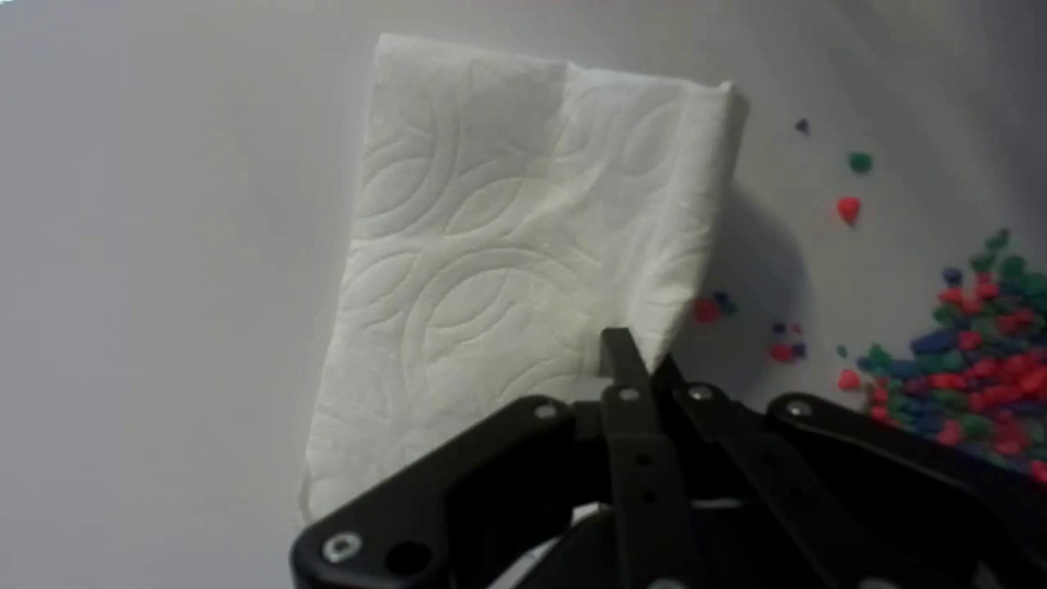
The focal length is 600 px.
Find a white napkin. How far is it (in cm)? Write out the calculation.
Position in the image: (546, 177)
Edge pixels: (345, 272), (676, 329)
Size in the image = √((676 − 345)² + (329 − 272)²) = 336 px
Physical size ≈ 8.9 cm
Distance from the camera = focal length × physical size ÷ size in the image = 600 × 8.9 ÷ 336 = 15.9 cm
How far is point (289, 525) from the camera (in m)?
0.186
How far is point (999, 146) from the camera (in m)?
0.162
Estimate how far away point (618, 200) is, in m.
0.155
